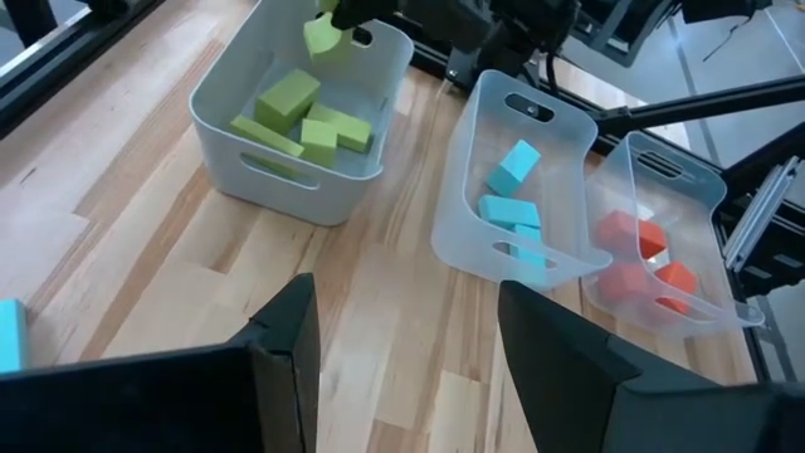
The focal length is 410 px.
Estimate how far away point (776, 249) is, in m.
0.61
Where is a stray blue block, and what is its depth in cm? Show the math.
Position in the image: (507, 213)
Endpoints: (479, 208), (537, 218)
Apparent size = √((537 - 479)² + (218 - 208)²) = 59 px
Actual size ≈ 6.1 cm
Distance from the camera = focal length · actual size / apparent size = 410 · 6.1 / 59 = 42.4 cm
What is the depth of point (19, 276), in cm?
25.3
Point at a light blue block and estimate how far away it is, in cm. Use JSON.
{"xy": [510, 174], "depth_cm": 41.1}
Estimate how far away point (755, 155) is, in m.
0.52
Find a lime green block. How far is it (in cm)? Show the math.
Position in the image: (354, 127)
Endpoints: (307, 115), (369, 139)
Apparent size = √((369 - 307)² + (139 - 115)²) = 66 px
Actual size ≈ 6.2 cm
Distance from the camera = focal length · actual size / apparent size = 410 · 6.2 / 66 = 38.5 cm
